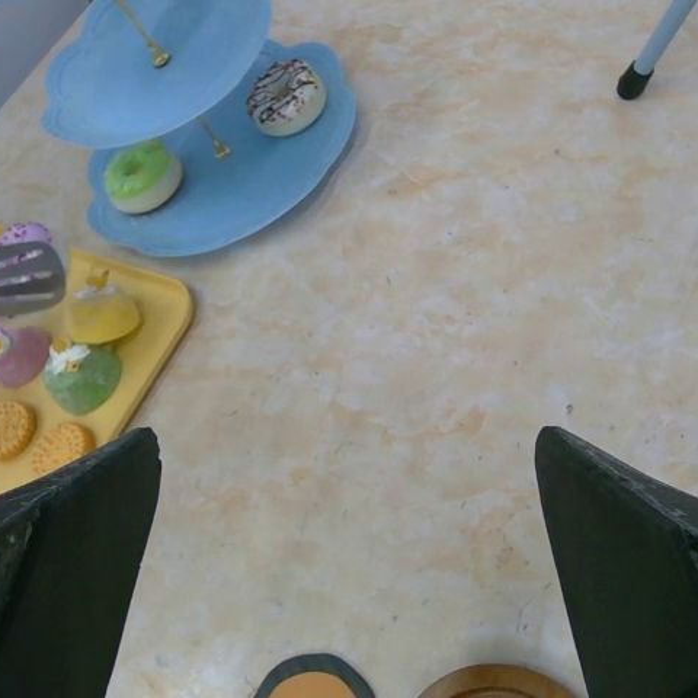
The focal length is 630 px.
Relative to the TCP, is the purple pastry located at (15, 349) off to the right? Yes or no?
No
